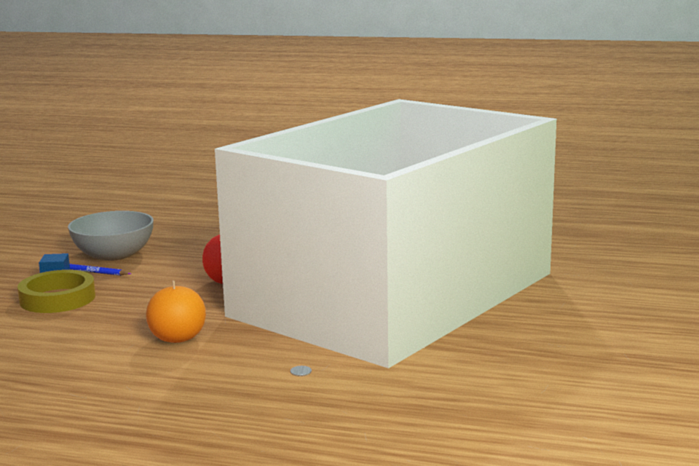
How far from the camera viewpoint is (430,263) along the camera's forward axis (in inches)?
47.77

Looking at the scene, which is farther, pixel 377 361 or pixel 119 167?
pixel 119 167

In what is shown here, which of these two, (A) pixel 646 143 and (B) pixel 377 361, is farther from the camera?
(A) pixel 646 143

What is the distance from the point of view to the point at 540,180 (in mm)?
1392

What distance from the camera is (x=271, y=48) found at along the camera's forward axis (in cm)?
368.6

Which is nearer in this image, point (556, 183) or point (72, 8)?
point (556, 183)

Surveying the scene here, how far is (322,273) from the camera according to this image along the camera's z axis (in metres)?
1.210

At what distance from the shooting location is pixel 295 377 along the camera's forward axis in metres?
1.164

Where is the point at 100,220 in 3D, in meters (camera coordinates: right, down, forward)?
(-0.384, -0.020, 1.616)

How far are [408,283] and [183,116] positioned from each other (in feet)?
4.947

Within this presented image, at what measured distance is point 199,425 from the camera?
1.063 meters

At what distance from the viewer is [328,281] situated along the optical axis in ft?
3.958

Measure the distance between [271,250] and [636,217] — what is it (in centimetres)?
72.3

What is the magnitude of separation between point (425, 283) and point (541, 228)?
0.276 meters

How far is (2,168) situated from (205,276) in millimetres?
818

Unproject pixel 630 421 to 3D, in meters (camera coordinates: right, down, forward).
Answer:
(0.282, 0.190, 1.052)

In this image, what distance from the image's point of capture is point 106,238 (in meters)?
1.507
